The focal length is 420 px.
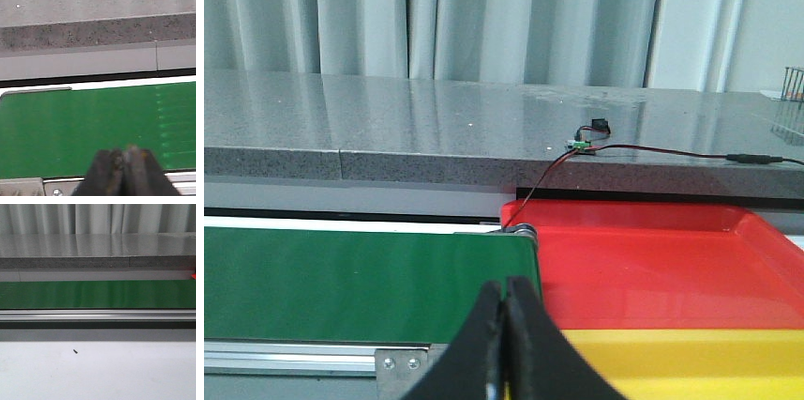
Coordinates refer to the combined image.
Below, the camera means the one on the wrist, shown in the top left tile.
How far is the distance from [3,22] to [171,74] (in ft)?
0.852

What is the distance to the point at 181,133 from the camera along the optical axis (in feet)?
1.155

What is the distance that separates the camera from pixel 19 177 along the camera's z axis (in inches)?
12.75

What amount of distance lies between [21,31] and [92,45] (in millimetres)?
102

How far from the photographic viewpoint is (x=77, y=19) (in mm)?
594

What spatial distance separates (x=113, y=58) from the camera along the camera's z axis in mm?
619

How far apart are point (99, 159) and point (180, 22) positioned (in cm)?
48.8

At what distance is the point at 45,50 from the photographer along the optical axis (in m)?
0.618

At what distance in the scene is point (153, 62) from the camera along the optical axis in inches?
24.37

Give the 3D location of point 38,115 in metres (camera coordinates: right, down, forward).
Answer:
(-0.057, 0.017, 0.413)

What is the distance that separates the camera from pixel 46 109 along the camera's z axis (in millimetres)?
423

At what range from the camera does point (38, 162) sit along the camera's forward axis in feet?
1.115

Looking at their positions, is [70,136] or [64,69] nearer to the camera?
[70,136]

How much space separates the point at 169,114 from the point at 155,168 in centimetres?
28.4

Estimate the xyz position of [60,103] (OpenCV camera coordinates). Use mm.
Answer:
(-38, 6, 429)

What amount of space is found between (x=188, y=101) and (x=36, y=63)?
0.979ft

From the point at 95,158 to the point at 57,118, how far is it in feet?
0.964

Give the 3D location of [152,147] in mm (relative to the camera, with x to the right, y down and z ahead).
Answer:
(44, 40, 340)

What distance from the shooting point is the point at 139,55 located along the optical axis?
61.4cm
